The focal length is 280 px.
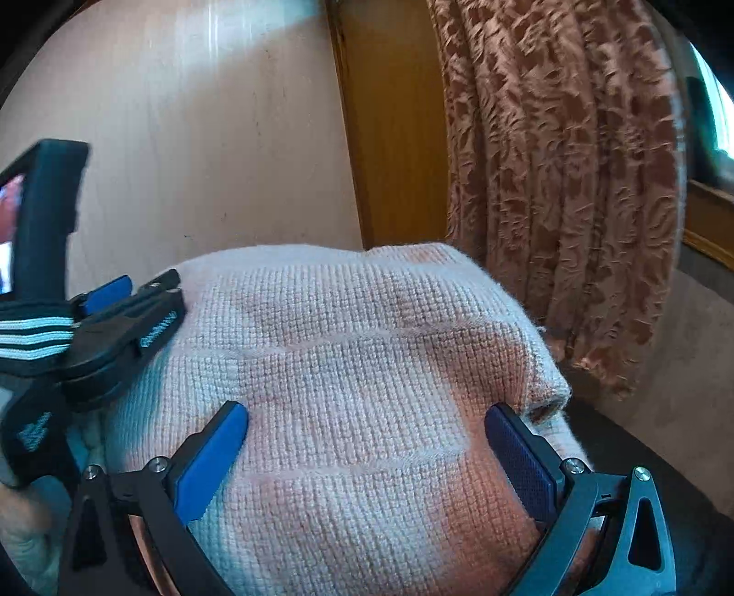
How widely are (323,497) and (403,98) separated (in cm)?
105.1

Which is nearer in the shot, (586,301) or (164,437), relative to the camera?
(164,437)

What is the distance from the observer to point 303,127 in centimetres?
99.5

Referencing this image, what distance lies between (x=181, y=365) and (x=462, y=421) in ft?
0.405

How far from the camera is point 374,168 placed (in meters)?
1.049

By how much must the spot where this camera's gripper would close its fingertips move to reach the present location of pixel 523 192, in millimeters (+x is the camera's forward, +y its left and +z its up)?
(276, -278, 259)

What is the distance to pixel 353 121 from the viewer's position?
1.007 metres

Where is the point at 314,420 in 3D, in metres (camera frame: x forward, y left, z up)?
(0.104, 0.020, -0.040)

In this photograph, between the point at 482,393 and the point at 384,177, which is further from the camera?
the point at 384,177

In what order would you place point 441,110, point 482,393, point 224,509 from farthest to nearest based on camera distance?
point 441,110, point 482,393, point 224,509

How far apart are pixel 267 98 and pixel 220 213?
0.549 meters

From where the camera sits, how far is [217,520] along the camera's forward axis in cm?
7.5

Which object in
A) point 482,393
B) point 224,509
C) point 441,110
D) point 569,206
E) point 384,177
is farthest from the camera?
point 384,177

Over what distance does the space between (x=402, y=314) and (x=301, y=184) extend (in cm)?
119.8

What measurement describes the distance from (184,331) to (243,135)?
1.182 metres

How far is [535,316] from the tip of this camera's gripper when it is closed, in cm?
49.2

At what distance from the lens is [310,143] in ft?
3.423

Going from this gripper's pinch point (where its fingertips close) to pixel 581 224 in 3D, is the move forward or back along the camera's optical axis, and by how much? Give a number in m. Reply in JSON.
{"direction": "forward", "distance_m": 0.204}

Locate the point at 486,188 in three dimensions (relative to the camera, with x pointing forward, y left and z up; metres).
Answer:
(0.501, -0.251, 0.270)

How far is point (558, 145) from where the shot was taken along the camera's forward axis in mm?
304

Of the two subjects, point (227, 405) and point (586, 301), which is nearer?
point (227, 405)

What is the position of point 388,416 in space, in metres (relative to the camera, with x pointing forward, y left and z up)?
(0.104, -0.009, -0.038)

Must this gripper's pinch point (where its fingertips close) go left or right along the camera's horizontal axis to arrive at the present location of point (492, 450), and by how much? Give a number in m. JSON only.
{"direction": "right", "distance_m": 0.049}

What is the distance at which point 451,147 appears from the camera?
538 millimetres

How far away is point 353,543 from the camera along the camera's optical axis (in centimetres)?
7.3

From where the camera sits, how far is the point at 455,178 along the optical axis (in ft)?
1.859

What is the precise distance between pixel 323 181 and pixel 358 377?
1235mm
